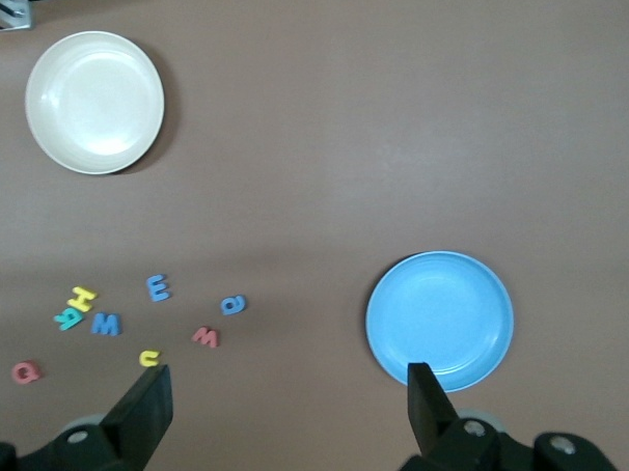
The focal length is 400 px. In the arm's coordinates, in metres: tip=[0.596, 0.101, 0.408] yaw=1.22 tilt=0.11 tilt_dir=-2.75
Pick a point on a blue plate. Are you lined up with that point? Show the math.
Blue plate: at (440, 309)
Where the gripper would land: (328, 254)
Gap right in the image ≈ 0.157 m
Gap up in the image ≈ -0.080 m
Image right, in the arm's axes = (cos(yaw), sin(yaw)) = (cos(1.22), sin(1.22)) = (0.344, 0.939)
Image up, in the arm's axes = (-sin(yaw), cos(yaw)) = (-0.939, 0.344)
Move = gap right * image right + gap up * image up = 0.157 * (0.344, 0.939) + (-0.080) * (-0.939, 0.344) = (0.129, 0.120) m
Target = tip + move = (0.596, 0.101) + (0.129, 0.120) = (0.725, 0.221) m
Length of the move = sqrt(0.129^2 + 0.120^2) = 0.176 m
Lined up (within 0.02 m)? 0.176 >= 0.02, so no
